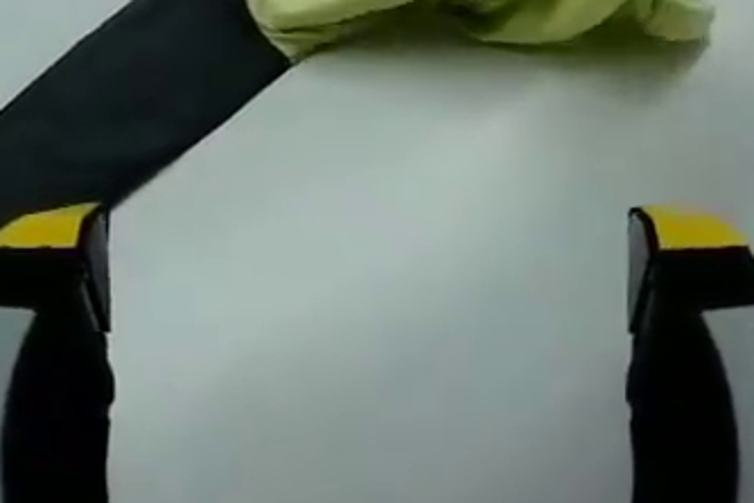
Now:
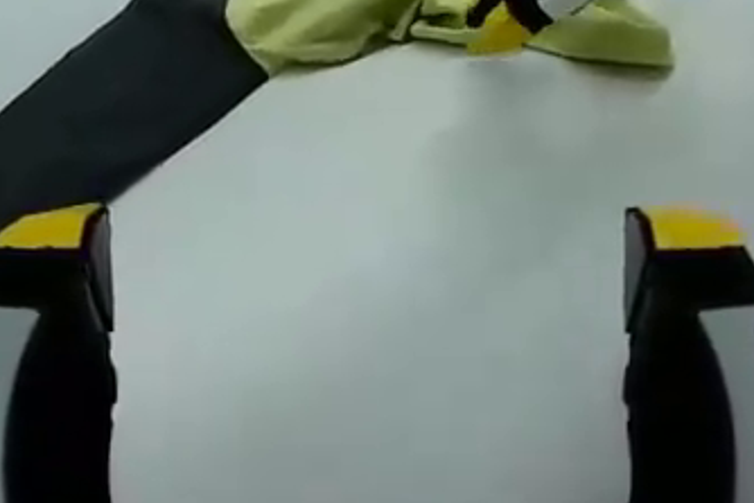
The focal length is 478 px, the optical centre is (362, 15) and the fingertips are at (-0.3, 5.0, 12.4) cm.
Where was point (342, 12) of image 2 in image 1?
out of view
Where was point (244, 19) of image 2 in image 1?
[266, 3]
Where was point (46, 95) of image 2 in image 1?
[54, 88]
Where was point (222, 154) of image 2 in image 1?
[245, 145]
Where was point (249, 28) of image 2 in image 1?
[271, 13]
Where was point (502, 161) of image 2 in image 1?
[538, 145]
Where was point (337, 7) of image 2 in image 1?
out of view
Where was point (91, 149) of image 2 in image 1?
[102, 143]
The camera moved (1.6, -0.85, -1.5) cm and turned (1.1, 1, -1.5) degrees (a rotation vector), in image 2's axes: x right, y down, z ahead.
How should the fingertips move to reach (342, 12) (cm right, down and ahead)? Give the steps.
Match in image 1: out of view, so can't triangulate
Depth by eye ≈ 35.0 cm
Right of the camera = (x - centre x) · depth / focal length = (342 - 362) · 35.0 / 478 = -1.5 cm
Down from the camera = (y - centre y) · depth / focal length = (12 - 15) · 35.0 / 478 = -0.2 cm
Offset = (right, down, depth) - fingertips = (-1.5, -0.2, 35.0) - (-0.3, 5.0, 12.4) = (-1.2, -5.2, 22.6) cm
Between the fingers? no
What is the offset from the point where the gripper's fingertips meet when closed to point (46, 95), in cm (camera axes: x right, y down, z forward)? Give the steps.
Match in image 1: (54, 88)
Lens distortion: too large to triangulate
Depth by eye ≈ 26.4 cm
Right of the camera ≈ -21.0 cm
Down from the camera ≈ 5.3 cm
Offset = (right, down, depth) - fingertips = (-21.0, 5.3, 26.4) - (-0.3, 5.0, 12.4) = (-20.7, 0.3, 14.0) cm
Between the fingers? no
